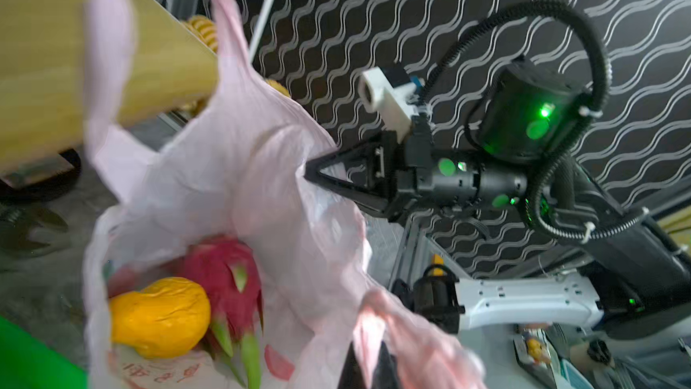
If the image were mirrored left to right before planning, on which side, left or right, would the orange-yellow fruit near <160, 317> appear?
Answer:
right
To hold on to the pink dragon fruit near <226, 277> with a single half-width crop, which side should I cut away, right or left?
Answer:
right
